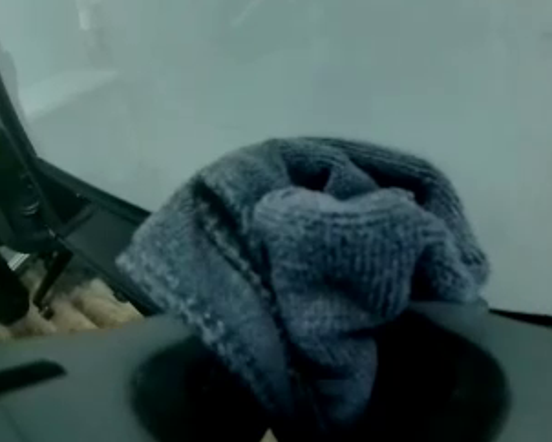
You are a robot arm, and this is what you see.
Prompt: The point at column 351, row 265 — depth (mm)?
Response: approximately 63 millimeters

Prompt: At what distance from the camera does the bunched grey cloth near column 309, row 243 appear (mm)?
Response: approximately 64 millimeters

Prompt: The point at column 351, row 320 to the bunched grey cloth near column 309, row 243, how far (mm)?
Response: approximately 24 millimeters

